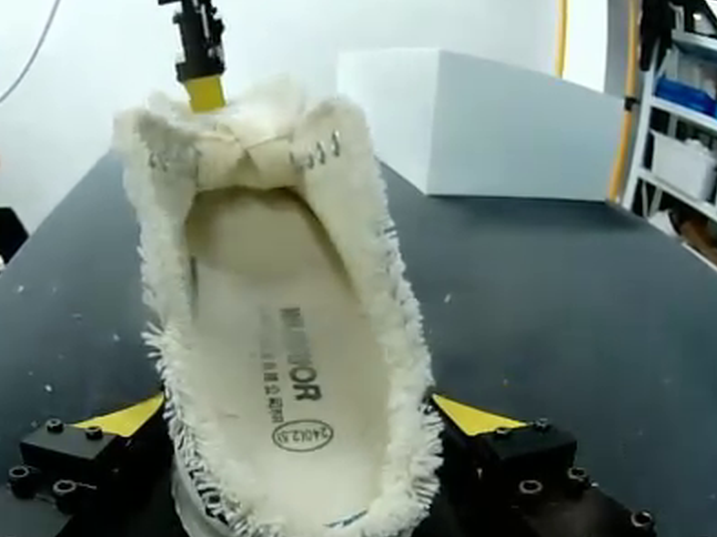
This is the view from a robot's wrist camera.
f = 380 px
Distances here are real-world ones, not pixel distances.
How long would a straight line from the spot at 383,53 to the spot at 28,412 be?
0.478 m
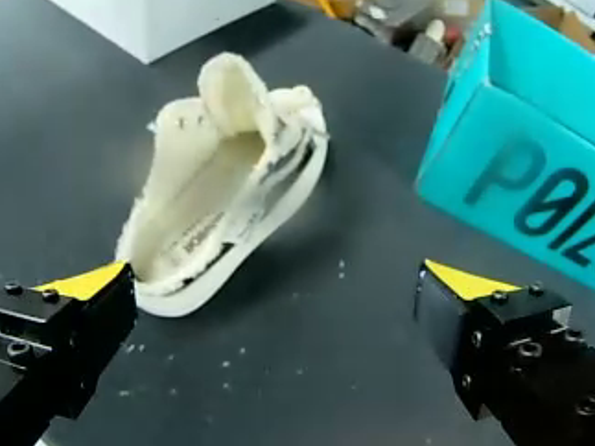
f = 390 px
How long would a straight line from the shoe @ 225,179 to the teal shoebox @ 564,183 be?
0.316 m
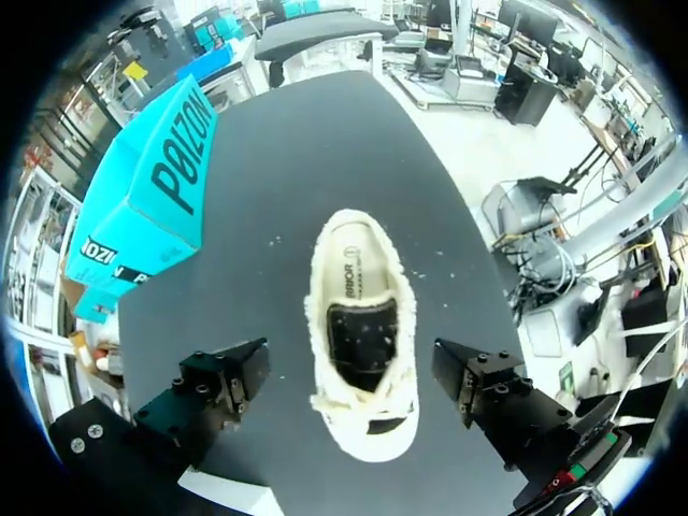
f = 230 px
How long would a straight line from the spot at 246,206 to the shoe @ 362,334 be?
0.254 m
